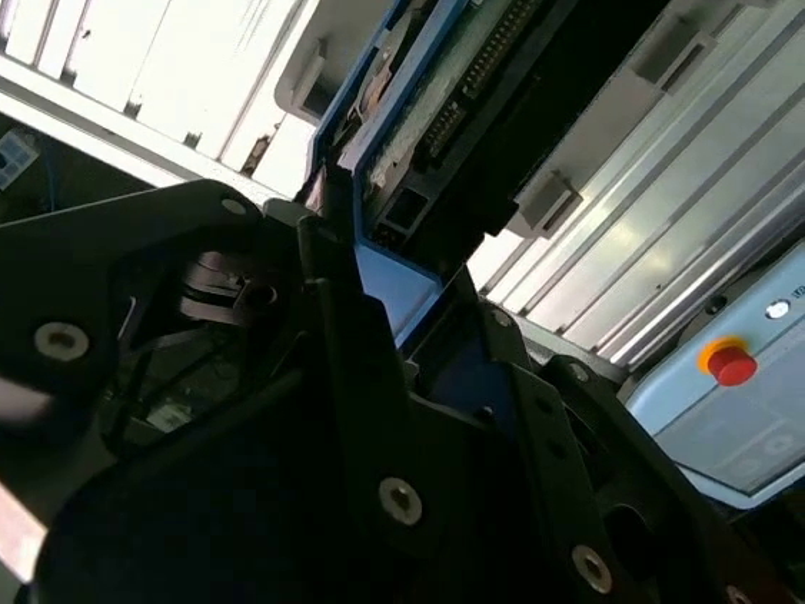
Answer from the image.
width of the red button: 28 mm
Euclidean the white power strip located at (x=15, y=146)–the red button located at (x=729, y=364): 1296 mm
